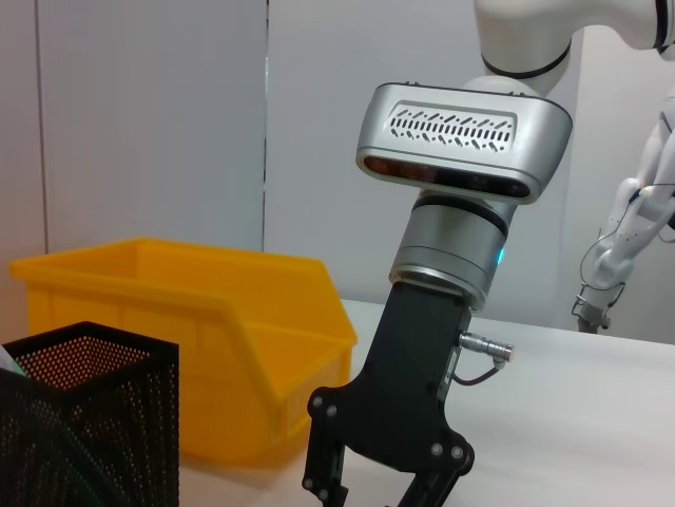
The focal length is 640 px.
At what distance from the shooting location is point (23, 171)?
0.515 meters

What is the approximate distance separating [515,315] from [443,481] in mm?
599

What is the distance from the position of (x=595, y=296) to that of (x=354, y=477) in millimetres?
1668

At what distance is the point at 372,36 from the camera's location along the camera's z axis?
2.762 feet

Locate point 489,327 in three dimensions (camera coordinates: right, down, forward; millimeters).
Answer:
(193, 87, 781)

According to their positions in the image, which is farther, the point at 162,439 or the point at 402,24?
the point at 402,24

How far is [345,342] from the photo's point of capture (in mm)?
508

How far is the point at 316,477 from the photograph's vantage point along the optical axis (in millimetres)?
319

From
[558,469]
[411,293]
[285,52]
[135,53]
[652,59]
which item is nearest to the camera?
[411,293]

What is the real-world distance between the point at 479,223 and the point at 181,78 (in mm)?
481

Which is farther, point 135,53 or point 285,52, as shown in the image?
point 285,52

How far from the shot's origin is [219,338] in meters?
0.408

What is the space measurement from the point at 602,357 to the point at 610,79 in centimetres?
198.1

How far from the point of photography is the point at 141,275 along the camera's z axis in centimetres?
58.3

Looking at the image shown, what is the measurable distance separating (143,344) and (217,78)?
498 millimetres

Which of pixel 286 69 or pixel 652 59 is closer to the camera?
pixel 286 69

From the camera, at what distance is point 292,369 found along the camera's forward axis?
53.3cm

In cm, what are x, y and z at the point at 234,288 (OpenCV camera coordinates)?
(-8.2, 2.8, 55.0)

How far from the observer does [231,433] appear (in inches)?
16.60

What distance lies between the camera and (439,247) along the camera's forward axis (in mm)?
321

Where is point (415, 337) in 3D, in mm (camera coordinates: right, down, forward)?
(41, 39, 313)

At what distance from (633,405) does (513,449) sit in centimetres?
15.8

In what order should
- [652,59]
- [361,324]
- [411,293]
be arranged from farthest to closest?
1. [652,59]
2. [361,324]
3. [411,293]
